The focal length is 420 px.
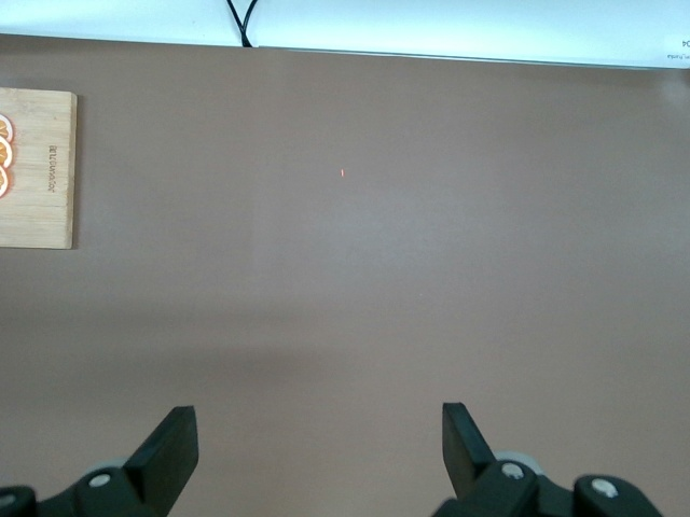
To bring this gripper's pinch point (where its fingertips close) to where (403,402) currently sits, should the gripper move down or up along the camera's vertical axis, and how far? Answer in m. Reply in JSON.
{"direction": "down", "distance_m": 0.167}

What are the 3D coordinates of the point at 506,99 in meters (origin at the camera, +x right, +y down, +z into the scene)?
(0.258, -0.261, 0.674)

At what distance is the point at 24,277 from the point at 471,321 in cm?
69.7

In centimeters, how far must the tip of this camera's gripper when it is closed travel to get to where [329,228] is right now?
50.6

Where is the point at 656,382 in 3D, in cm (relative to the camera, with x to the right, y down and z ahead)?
(51.3, 20.5, 68.8)

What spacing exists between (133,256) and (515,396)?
0.646 metres

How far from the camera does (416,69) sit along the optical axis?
0.666 metres

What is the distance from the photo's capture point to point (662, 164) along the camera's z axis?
689mm

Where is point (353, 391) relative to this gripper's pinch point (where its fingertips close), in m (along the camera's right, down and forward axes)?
(0.019, 0.148, 0.495)

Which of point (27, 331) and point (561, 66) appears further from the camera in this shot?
point (561, 66)

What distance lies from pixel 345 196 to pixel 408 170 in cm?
10.8

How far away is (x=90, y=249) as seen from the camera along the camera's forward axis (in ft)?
2.086

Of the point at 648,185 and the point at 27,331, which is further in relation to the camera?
the point at 648,185

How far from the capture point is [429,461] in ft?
2.184

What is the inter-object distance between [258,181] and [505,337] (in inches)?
18.37

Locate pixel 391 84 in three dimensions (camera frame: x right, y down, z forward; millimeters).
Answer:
(71, -281, 664)

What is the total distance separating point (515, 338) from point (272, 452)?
42.9 centimetres

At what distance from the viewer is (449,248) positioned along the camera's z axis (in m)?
0.669

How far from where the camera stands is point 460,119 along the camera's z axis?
2.198 ft

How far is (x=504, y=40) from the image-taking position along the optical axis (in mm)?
669

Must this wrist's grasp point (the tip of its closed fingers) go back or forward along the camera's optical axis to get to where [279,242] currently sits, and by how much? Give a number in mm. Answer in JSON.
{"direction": "forward", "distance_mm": 489}

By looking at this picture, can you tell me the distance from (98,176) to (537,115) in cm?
70.3

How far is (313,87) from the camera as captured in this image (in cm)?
65.7

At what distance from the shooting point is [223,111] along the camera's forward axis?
0.649m
